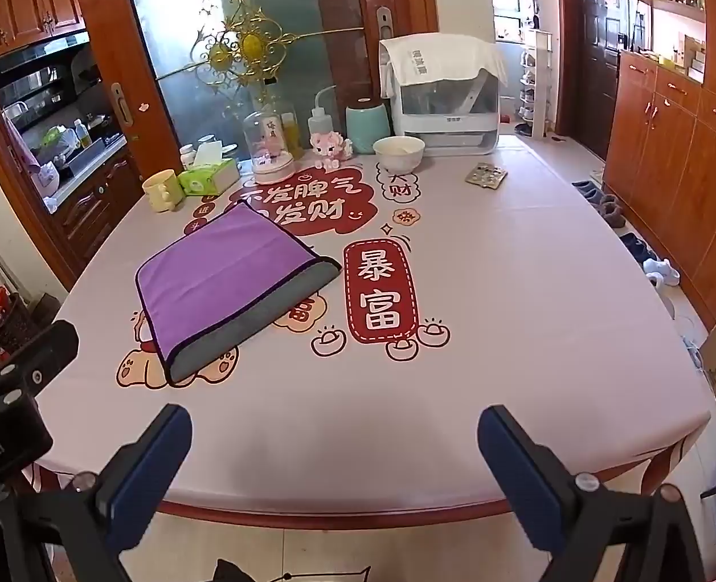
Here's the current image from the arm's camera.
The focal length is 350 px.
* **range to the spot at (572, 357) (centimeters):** 37.9
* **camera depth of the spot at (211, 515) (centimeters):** 32.2
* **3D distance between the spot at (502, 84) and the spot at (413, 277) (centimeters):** 54.0
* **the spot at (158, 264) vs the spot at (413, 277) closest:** spot at (413, 277)
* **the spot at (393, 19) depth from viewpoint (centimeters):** 69.5
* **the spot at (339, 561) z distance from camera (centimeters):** 78.4
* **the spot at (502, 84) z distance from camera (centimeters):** 65.0
